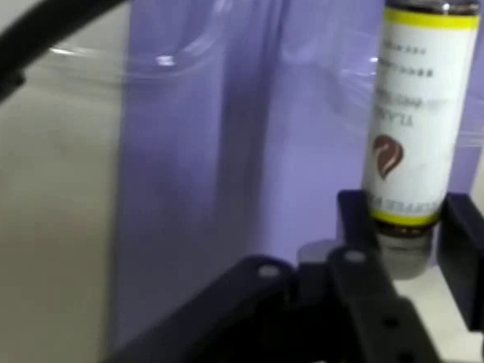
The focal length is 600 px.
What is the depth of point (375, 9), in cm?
29.9
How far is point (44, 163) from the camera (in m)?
0.22
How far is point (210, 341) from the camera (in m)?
0.10
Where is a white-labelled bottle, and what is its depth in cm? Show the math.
Pixel: (421, 106)
Edge pixels: (369, 128), (456, 139)
Size in the image = sqrt((456 - 369)^2 + (139 - 128)^2) = 88 px
True size ≈ 2.3 cm
Distance from the camera = focal length * true size / size in the image = 600 * 2.3 / 88 = 15.7 cm
